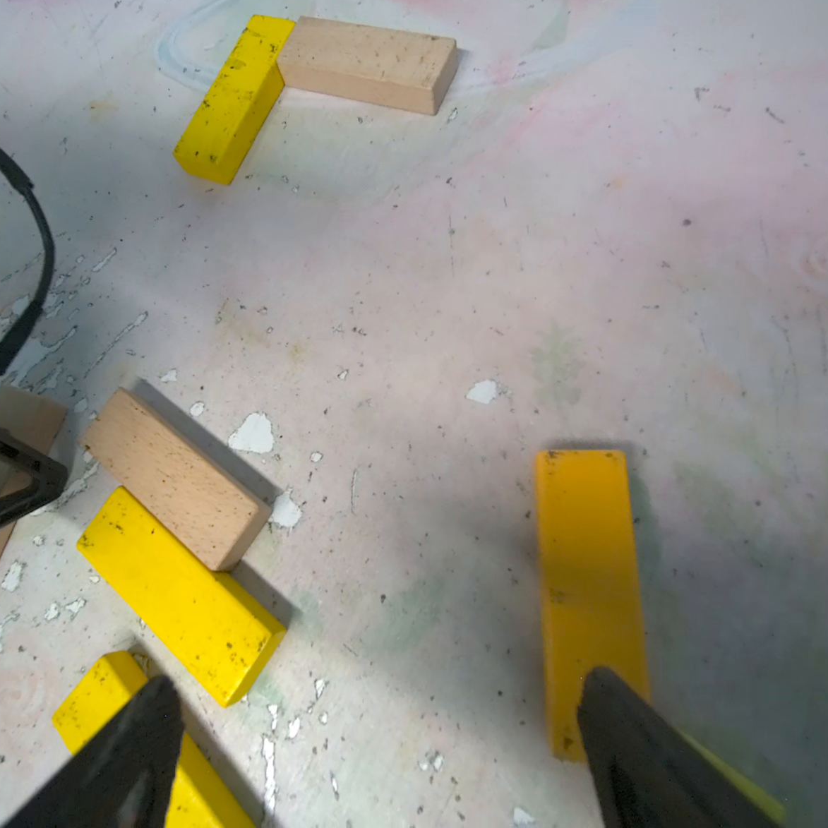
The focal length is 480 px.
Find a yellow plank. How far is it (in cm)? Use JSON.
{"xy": [200, 611], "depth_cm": 18.0}
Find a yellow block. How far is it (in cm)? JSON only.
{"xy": [228, 120], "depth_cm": 24.9}
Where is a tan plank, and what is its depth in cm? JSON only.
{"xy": [200, 502], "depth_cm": 19.3}
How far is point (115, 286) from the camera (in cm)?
25.4
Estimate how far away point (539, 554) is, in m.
0.174
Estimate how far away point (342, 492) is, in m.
0.197
